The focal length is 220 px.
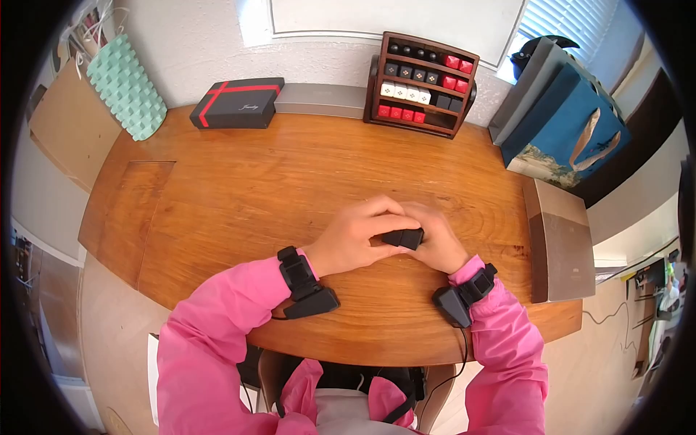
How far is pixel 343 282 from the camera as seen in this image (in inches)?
11.96

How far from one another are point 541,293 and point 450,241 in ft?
0.761

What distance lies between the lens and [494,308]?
0.244 metres

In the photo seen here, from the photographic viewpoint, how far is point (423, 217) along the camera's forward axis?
277mm

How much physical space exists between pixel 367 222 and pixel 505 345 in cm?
27.1

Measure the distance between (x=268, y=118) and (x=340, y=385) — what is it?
56.1cm

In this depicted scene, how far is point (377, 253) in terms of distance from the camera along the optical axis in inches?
10.63

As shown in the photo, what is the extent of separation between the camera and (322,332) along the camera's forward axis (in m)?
0.274

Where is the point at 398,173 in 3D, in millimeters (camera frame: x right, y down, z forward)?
(75, -66, 379)

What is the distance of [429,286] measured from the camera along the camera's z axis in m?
0.308

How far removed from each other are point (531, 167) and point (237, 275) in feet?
1.922

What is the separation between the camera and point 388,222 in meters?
0.250

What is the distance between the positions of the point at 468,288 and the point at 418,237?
107mm

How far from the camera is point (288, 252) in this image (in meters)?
0.258

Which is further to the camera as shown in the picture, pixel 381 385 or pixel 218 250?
pixel 381 385

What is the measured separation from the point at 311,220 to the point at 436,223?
181 mm

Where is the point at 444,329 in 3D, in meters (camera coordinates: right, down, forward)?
(0.133, 0.174, 0.279)

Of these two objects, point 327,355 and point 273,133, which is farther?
point 273,133

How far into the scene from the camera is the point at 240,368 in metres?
0.427

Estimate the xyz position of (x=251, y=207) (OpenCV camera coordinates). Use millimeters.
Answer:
(-168, -7, 337)
